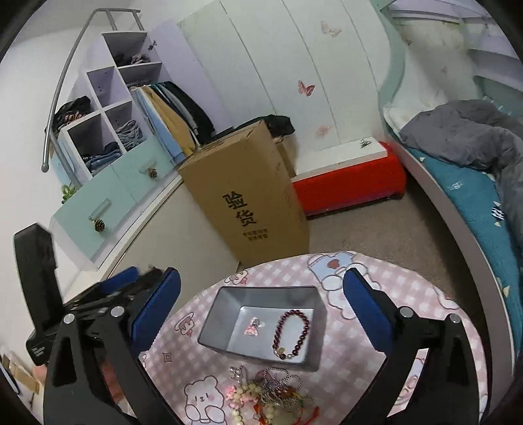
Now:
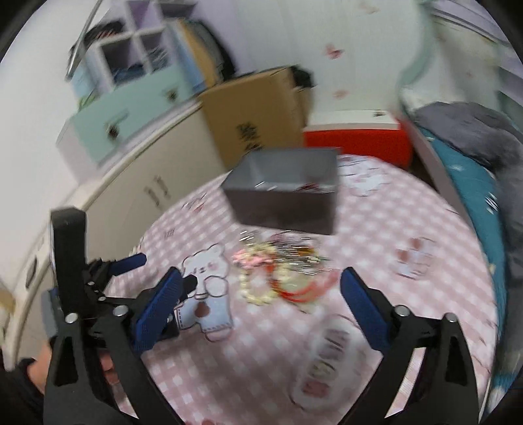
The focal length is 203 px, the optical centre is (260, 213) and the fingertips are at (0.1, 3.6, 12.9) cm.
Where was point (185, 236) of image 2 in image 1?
[182, 363]
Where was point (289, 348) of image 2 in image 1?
out of view
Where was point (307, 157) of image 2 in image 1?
[283, 290]
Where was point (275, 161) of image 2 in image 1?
[249, 294]
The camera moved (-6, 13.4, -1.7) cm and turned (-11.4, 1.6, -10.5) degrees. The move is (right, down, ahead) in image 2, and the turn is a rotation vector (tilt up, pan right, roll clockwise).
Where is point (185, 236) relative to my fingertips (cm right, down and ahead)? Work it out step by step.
In image 1: (182, 363)
Lens distortion: too large to triangulate
Depth ≈ 30.6 cm
Right of the camera ≈ -12.1 cm
Down from the camera ≈ 3.8 cm
From the fingertips = (right, down, depth) - fingertips = (-12.1, 3.8, 30.6) - (0.1, 3.6, 12.9) = (-12.2, 0.2, 17.7) cm
Between the fingers? no
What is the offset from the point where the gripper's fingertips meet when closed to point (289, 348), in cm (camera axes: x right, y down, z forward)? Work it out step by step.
In image 1: out of view, so can't triangulate
Depth ≈ 15.6 cm
Right of the camera ≈ 2.6 cm
Down from the camera ≈ 12.5 cm
From the fingertips = (right, down, depth) - fingertips = (2.6, 12.5, 15.6) - (0.1, 3.6, 12.9) = (2.5, 8.9, 2.7) cm
Between the fingers? no
